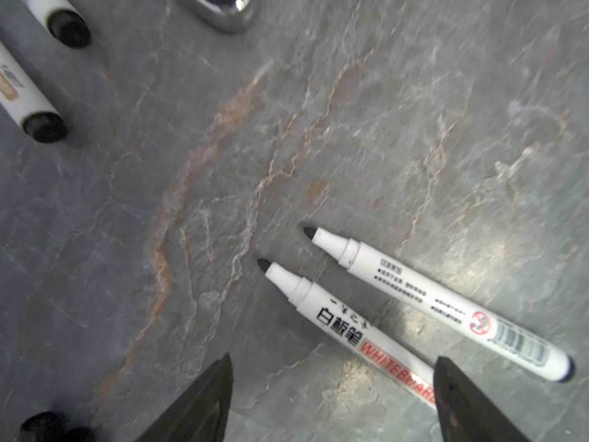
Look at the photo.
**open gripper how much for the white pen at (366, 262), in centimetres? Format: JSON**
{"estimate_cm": 1.2}

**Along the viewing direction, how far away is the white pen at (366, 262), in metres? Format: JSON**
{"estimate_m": 0.108}

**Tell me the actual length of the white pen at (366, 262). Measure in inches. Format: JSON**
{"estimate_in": 4.9}

